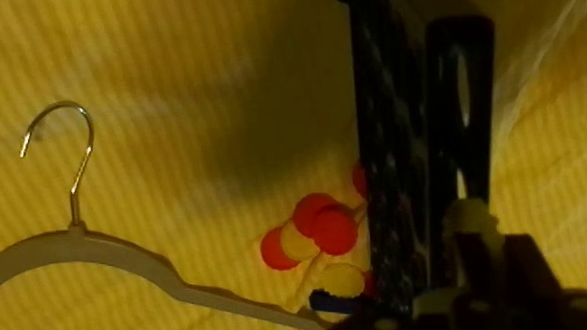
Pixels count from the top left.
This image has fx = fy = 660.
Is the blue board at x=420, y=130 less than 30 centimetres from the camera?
yes

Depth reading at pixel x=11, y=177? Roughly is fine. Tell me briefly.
Pixel x=11, y=177 sits about 41 centimetres away.

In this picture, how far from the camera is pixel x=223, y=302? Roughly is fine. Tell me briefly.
Close to 46 centimetres.

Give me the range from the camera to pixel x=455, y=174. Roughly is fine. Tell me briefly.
It's roughly 17 centimetres from the lens.

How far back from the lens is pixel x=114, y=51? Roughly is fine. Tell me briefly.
About 38 centimetres.

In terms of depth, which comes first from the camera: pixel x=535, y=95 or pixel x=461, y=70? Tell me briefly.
That would be pixel x=461, y=70.

